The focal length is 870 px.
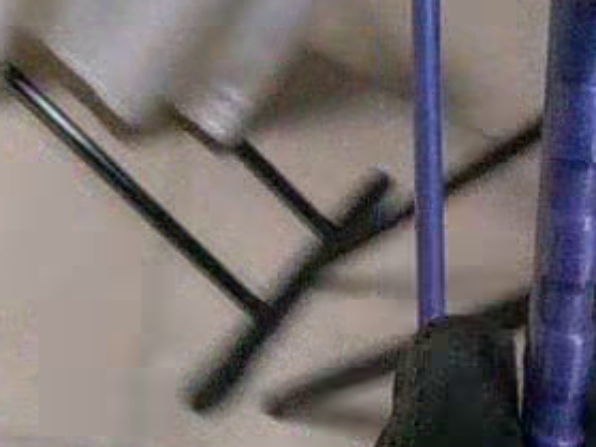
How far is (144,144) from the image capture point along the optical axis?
3.180 feet

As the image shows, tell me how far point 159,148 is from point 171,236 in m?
0.108

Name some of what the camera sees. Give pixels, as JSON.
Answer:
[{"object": "purple hanger", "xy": [567, 73]}]

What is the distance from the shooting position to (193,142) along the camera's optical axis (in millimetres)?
998

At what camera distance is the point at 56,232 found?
89.3 centimetres

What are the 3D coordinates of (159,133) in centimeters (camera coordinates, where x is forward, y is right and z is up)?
(98.2, -14.7, 9.7)

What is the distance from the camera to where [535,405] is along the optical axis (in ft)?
0.222

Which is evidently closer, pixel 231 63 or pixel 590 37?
pixel 590 37

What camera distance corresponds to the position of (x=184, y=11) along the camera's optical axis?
32.12 inches

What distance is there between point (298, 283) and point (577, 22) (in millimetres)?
865

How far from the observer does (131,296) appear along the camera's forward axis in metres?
0.898

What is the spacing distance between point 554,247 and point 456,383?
0.59 inches

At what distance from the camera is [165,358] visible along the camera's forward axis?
0.889 metres

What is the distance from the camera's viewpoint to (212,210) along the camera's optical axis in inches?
38.42

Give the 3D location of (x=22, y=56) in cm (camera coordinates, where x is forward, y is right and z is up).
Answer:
(93.4, -27.2, 16.7)

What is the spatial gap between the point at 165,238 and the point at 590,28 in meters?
0.897
